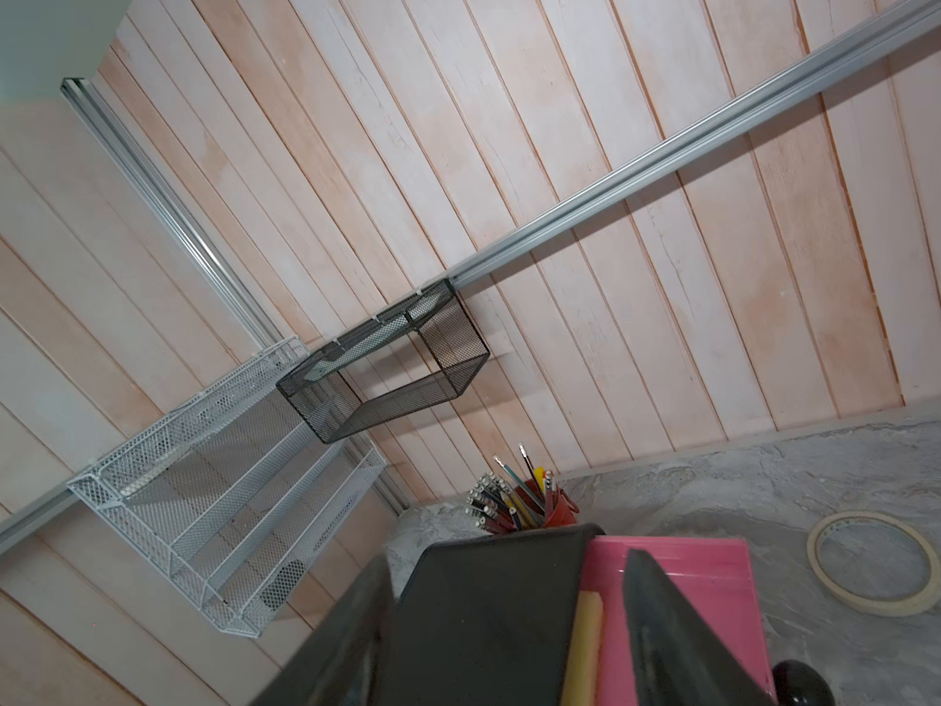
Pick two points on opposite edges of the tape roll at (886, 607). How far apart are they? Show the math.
Physical size ≈ 9.6 cm
Edges: (868, 613), (882, 513)
Size in pixels = √((882 - 868)² + (613 - 513)²) = 101 px
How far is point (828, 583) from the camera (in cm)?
37.2
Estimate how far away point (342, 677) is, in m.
0.07
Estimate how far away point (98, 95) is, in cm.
71.5
